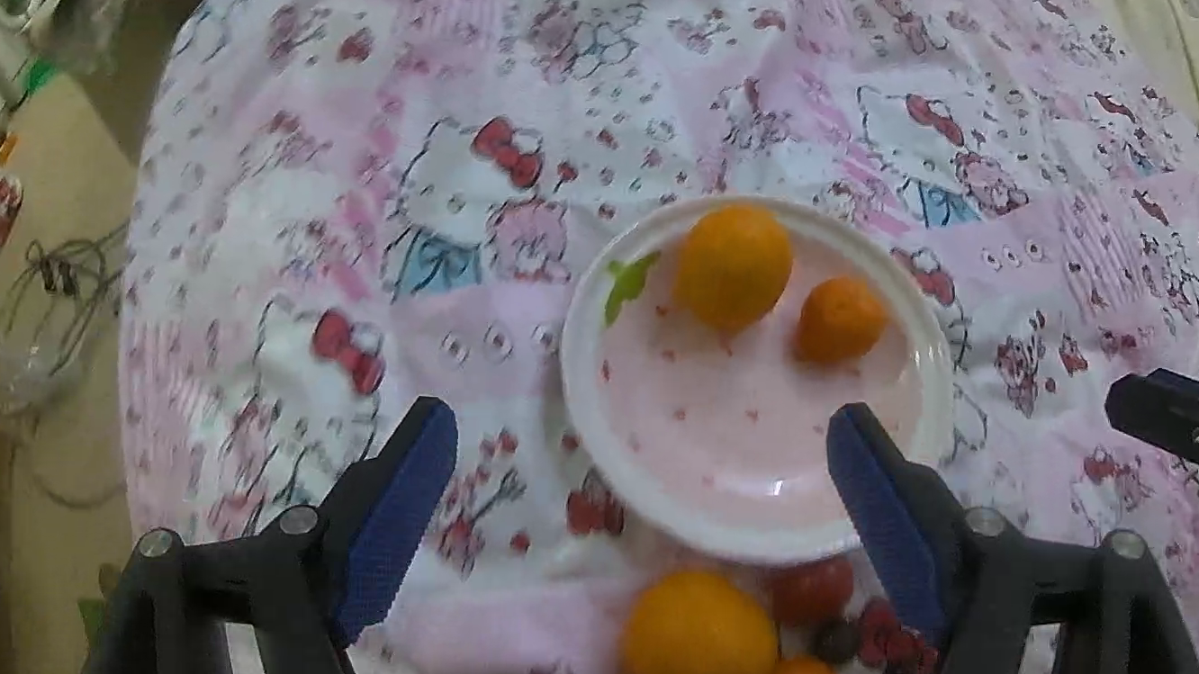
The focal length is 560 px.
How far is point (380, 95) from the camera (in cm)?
34.3
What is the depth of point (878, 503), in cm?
8.5
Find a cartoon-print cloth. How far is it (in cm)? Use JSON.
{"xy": [509, 46], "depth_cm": 40.1}
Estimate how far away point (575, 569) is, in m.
0.21
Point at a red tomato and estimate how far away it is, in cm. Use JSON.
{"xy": [808, 595], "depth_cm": 19.6}
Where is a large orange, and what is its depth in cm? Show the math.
Pixel: (734, 262)
Endpoints: (700, 319), (768, 210)
Span in the image = sqrt((768 - 700)**2 + (319 - 210)**2) = 128 px
Real span ~ 6.3 cm
Distance from the camera = focal length * real span / span in the image = 560 * 6.3 / 128 = 27.6 cm
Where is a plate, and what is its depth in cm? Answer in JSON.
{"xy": [704, 428], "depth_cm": 26.0}
